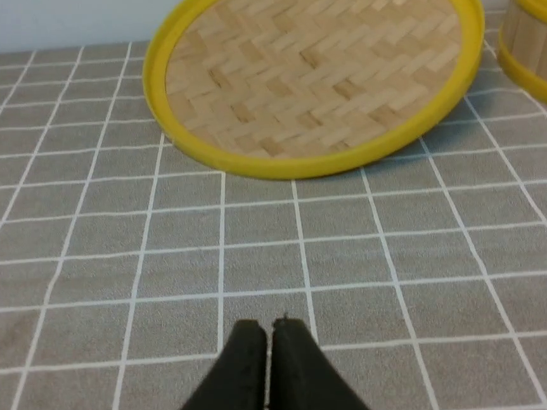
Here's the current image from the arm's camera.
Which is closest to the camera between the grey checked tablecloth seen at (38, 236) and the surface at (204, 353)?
The surface at (204, 353) sits closer.
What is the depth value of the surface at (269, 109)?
Roughly 41.8 cm.
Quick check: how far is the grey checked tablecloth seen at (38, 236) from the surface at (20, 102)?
Best guess: 18.5 cm.
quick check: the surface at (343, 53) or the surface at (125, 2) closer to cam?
The surface at (343, 53) is closer to the camera.
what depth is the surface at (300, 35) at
About 46.1 cm.
